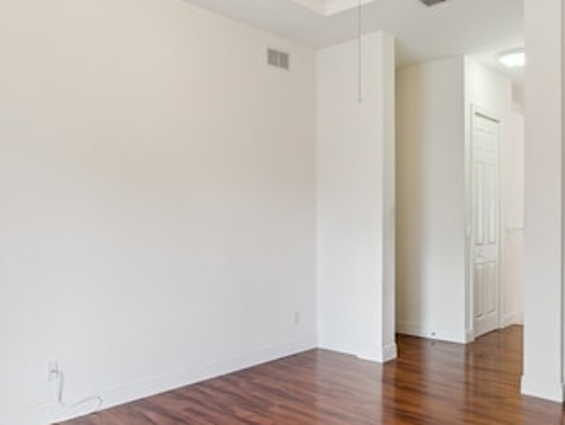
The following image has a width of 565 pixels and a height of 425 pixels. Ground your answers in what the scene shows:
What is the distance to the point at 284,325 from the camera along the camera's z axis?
4781mm

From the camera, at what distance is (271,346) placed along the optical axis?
464 cm

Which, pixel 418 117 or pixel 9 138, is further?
pixel 418 117

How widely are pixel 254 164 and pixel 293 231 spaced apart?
793 millimetres

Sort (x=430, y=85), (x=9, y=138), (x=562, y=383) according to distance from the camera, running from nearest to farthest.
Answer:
(x=9, y=138)
(x=562, y=383)
(x=430, y=85)

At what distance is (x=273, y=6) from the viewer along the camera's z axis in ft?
13.4

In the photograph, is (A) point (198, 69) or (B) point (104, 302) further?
(A) point (198, 69)

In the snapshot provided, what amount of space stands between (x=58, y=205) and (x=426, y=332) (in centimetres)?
413

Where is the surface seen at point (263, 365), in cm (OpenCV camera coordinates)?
(-19, 136, 446)

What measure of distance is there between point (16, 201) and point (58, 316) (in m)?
0.77

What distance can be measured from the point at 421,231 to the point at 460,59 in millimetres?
1849

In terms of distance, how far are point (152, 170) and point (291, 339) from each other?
7.16 ft

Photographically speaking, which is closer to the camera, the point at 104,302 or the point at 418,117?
the point at 104,302

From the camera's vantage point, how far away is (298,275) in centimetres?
495

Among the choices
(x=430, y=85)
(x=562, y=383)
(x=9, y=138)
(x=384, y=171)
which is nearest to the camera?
(x=9, y=138)

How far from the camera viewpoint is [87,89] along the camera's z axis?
328 cm

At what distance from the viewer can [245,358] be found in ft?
14.4

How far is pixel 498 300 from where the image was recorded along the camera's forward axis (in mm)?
6122

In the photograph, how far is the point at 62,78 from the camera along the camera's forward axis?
10.3ft

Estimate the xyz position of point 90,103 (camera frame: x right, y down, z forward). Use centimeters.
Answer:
(-128, -72, 330)

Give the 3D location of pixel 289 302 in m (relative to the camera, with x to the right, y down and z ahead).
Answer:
(0.05, 0.86, 4.85)

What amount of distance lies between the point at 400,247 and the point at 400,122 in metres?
1.43

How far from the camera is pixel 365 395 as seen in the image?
373cm
